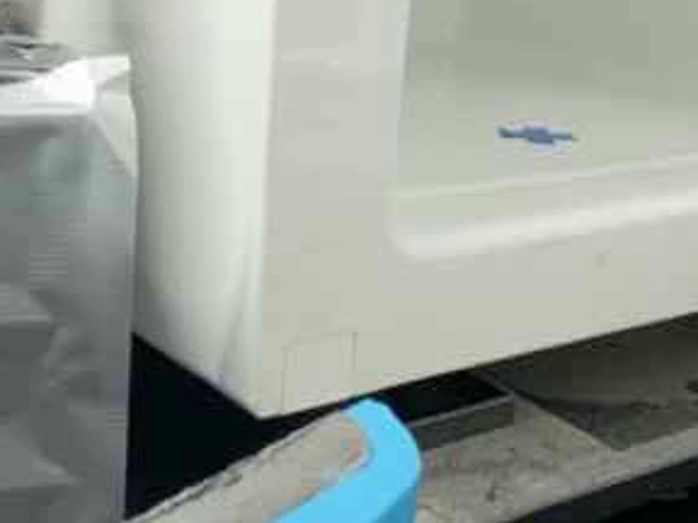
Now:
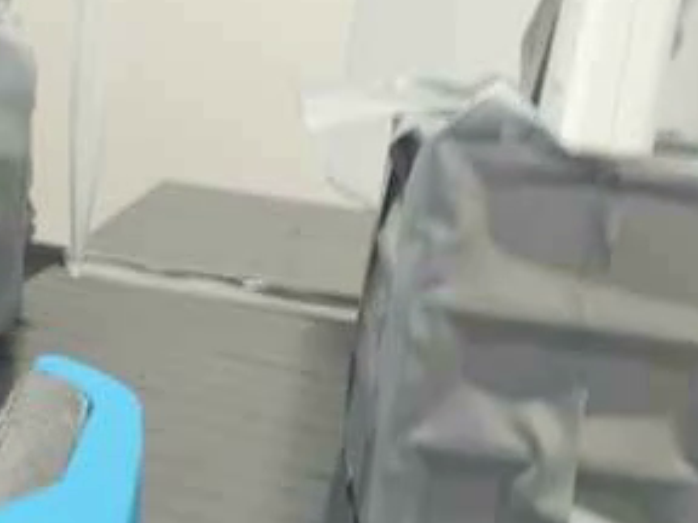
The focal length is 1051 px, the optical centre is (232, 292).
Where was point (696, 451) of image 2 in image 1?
[62, 447]
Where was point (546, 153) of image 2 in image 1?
out of view
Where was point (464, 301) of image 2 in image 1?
out of view
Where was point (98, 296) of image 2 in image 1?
out of view
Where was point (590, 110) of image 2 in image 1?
out of view
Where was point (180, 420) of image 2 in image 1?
out of view
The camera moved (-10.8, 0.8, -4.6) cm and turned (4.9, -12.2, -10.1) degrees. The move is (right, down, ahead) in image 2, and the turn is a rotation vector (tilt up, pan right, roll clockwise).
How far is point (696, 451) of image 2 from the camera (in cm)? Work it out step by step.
Same point in image 1: (62, 447)
Lens distortion: small
With the camera's turn undone = (62, 447) rotated by (-4.9, 12.2, 10.1) degrees = (253, 524)
Parallax in x = 253 - 696 = -443 px
Pixels from centre = 253 - 232 = 21 px
Depth = (focal length * move right - pixels from centre * move ahead) / parallax = (1051 * (-10.8) - 21 * (-4.6)) / (-443) = (-11350.8 - (-96.6)) / (-443) = -11254.2 / (-443) = 25.4 cm
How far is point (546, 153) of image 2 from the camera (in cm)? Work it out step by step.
Same point in image 1: out of view, so can't triangulate
Depth: about 23.9 cm
